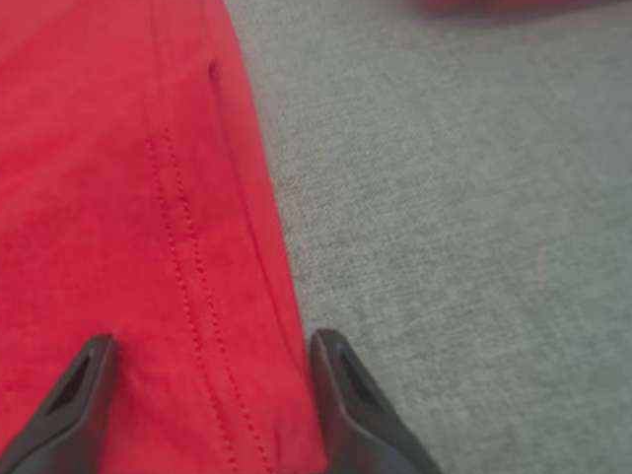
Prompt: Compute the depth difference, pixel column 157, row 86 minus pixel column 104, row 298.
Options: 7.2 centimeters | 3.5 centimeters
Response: 3.5 centimeters

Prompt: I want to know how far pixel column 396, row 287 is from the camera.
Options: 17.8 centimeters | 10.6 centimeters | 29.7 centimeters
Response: 10.6 centimeters

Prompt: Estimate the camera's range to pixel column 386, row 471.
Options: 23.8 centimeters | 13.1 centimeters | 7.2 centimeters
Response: 7.2 centimeters

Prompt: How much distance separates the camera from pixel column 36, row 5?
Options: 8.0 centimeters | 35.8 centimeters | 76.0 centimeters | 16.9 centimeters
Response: 16.9 centimeters

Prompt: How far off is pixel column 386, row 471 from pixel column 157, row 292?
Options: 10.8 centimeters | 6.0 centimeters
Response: 6.0 centimeters

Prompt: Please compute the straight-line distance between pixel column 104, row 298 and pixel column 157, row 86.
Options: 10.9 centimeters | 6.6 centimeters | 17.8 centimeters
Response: 6.6 centimeters

